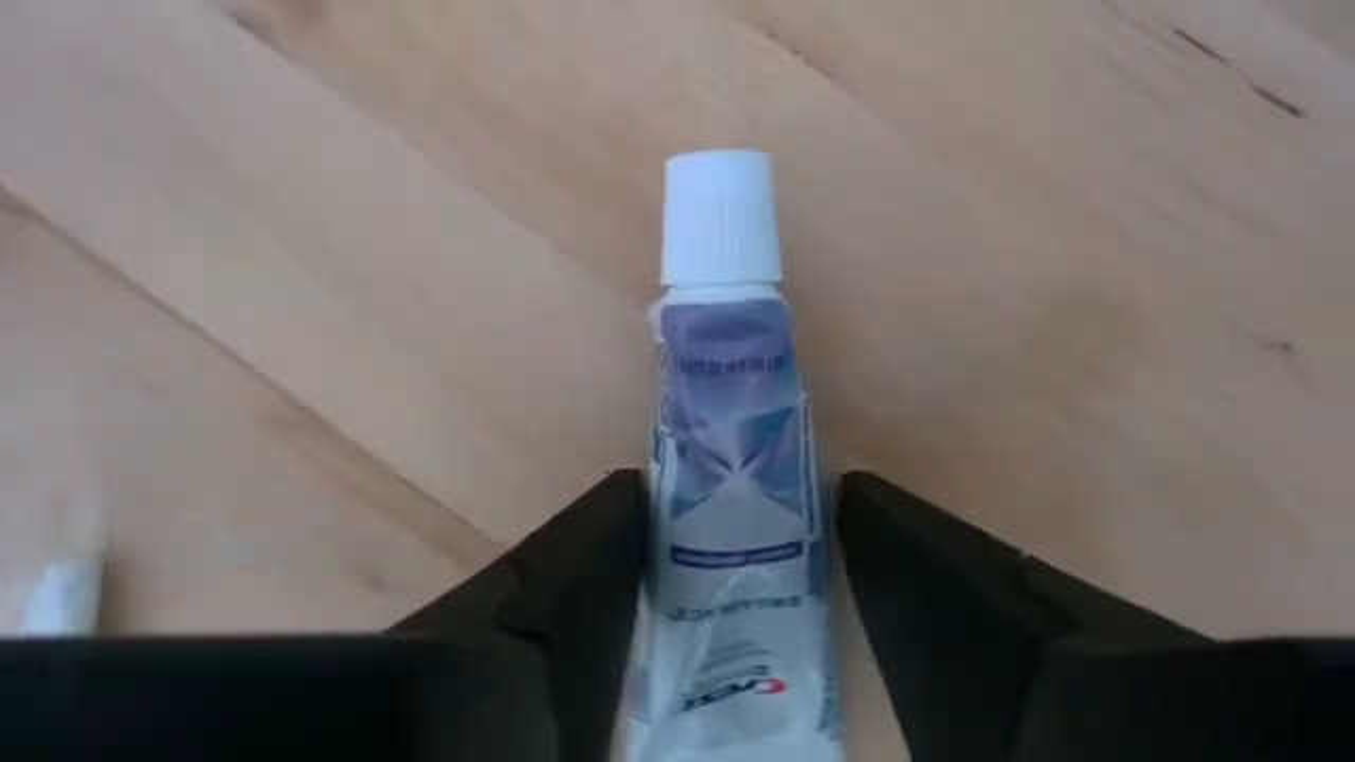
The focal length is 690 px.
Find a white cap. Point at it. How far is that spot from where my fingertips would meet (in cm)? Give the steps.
Where the fingertips would meet: pixel (746, 507), depth: about 11.0 cm
White cap: pixel (723, 244), depth: about 9.0 cm
Forward = object depth - fingertip depth = 9.0 - 11.0 = -2.0 cm
Right of the fingertips: about -0.5 cm
Down from the fingertips: about -3.8 cm
Total distance = sqrt(forward^2 + right^2 + down^2) = sqrt((-2.0)^2 + (-0.5)^2 + (-3.8)^2) = 4.3 cm
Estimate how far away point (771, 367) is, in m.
0.090
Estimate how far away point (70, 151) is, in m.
0.114
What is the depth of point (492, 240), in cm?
10.9
